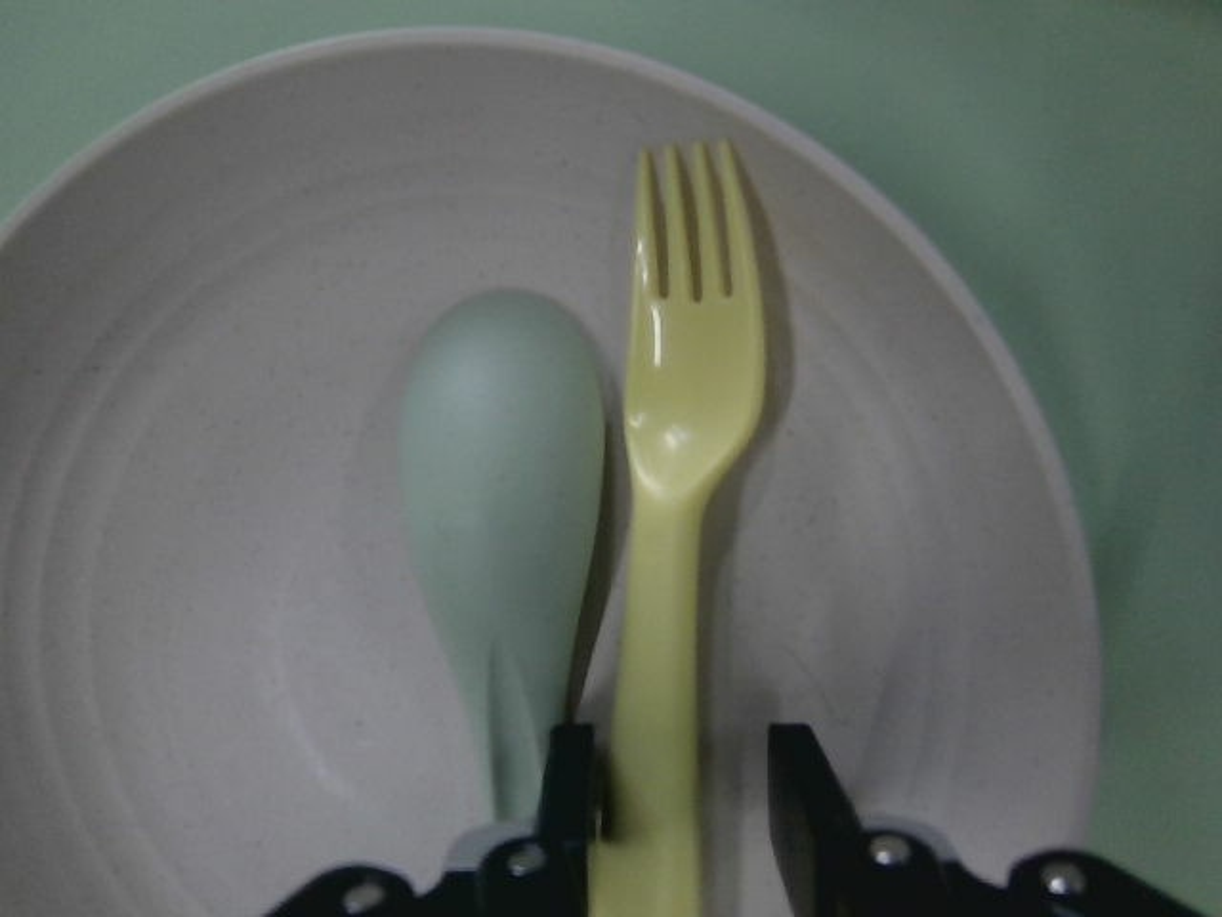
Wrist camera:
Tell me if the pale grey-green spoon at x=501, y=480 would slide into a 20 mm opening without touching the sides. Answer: No
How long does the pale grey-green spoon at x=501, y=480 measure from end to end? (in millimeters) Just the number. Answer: 86
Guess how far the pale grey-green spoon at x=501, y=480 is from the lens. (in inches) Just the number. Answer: 5.7
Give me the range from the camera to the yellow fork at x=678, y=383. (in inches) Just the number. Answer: 5.8
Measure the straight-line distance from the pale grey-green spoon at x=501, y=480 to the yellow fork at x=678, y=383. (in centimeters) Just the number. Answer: 3.4
